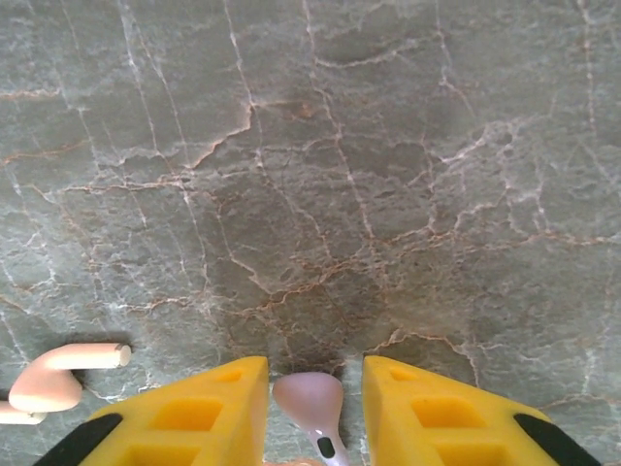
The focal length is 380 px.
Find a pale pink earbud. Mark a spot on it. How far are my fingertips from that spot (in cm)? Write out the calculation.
Where the fingertips would meet: pixel (315, 372), depth ≈ 9.3 cm
Pale pink earbud: pixel (46, 387), depth ≈ 9.7 cm
Ahead = object depth − fingertip depth = 9.7 − 9.3 = 0.4 cm
Right of the fingertips ≈ -7.0 cm
Down from the fingertips ≈ 0.6 cm
Distance = √(ahead² + right² + down²) = √(0.4² + (-7.0)² + 0.6²) = 7.0 cm
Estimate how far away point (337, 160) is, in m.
0.08
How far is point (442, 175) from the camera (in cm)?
7.4
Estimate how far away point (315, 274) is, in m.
0.09
